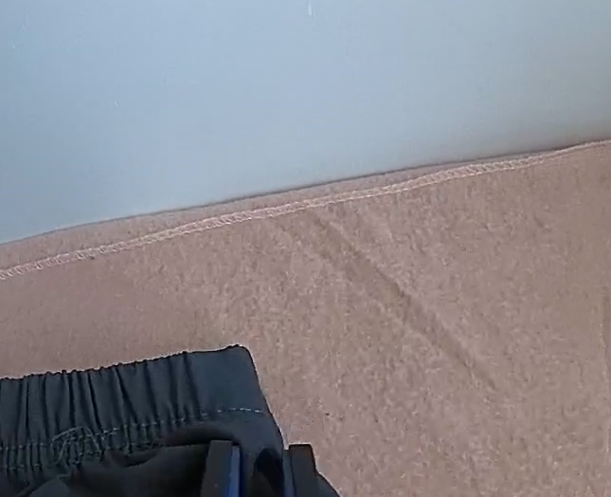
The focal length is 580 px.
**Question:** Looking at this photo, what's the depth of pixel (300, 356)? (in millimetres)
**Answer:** Estimated at 193 mm.

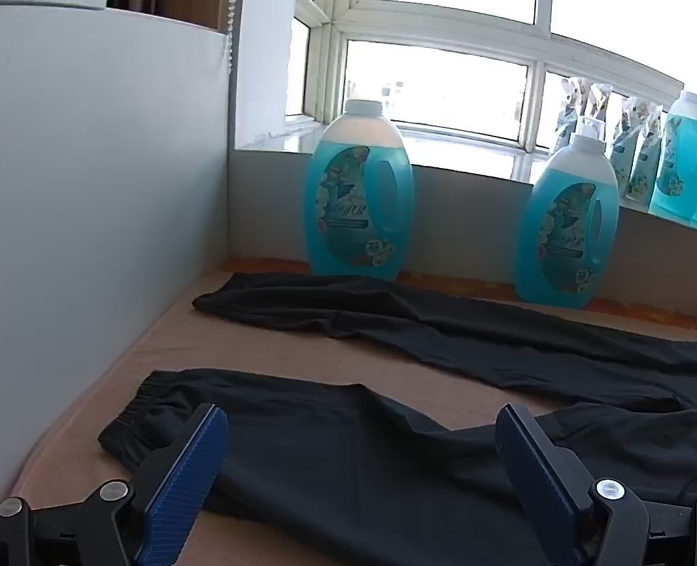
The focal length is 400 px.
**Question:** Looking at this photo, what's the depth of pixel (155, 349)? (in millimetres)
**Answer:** Estimated at 408 mm.

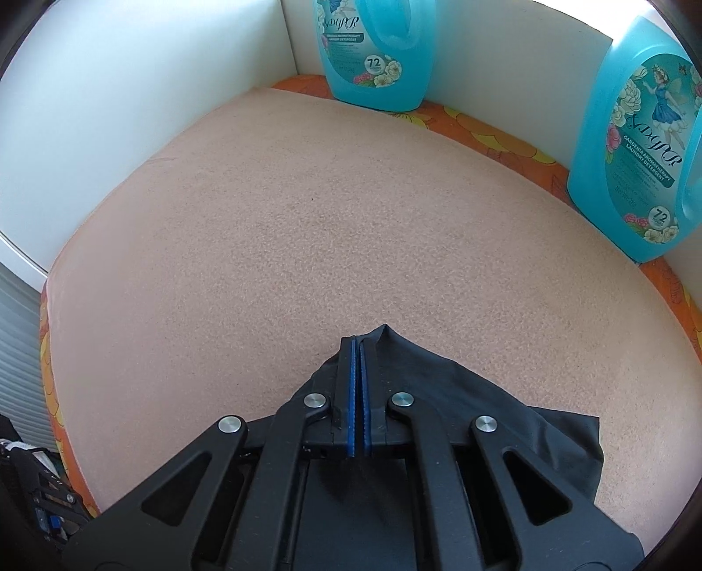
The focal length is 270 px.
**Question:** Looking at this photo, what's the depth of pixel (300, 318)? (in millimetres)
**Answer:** Estimated at 160 mm.

